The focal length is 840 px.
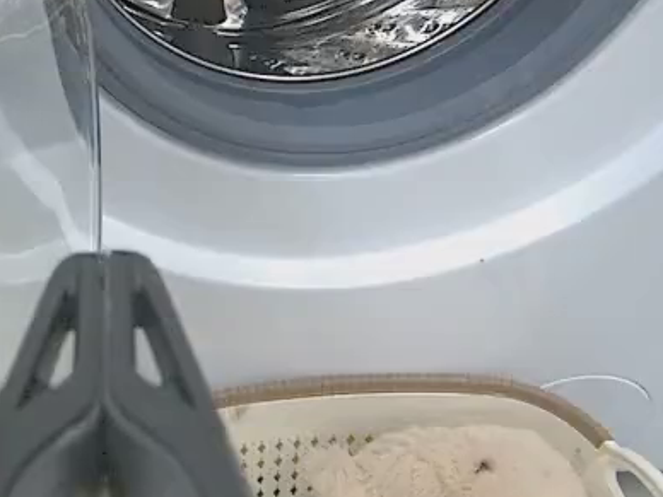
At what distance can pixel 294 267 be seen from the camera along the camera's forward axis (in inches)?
21.47

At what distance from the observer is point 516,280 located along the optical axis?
567mm

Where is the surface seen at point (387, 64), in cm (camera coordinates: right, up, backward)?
(3.0, 10.7, -50.1)

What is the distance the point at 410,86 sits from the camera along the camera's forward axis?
49.8 cm

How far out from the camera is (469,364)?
2.003 feet

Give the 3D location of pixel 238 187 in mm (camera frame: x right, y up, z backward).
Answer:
(-57, 37, -510)

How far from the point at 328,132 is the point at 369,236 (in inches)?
3.17

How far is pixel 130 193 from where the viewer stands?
1.640 feet

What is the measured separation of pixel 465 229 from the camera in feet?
1.811

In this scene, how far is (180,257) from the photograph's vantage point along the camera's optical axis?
523 millimetres

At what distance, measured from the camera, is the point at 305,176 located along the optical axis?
513mm

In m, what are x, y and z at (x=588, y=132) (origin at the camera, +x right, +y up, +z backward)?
(0.143, 0.067, -0.524)

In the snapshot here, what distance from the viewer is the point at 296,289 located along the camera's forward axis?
0.543m

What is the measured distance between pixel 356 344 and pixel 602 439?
0.528 ft
